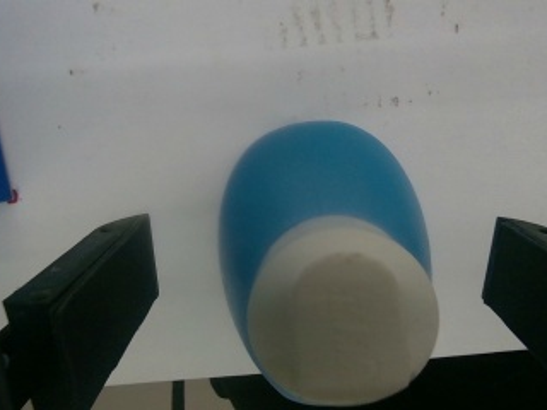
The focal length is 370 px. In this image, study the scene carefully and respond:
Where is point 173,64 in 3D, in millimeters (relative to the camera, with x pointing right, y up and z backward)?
(-60, 84, -223)

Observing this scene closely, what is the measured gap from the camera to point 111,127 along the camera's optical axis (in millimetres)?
229

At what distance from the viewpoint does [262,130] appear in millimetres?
227

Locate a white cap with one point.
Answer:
(342,322)

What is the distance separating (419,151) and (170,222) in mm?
164

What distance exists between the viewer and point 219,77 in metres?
0.223

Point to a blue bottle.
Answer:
(322,187)

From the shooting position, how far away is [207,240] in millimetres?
239

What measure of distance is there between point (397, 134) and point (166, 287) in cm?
17.7

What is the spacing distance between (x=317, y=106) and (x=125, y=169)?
0.125m

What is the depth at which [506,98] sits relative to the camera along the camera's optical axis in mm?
223

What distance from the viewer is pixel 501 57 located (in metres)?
0.219

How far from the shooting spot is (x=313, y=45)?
21.9 centimetres

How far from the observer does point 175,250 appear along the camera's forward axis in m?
0.240

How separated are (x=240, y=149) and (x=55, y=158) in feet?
0.379

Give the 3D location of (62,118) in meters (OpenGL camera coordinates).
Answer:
(-0.129, 0.053, -0.229)
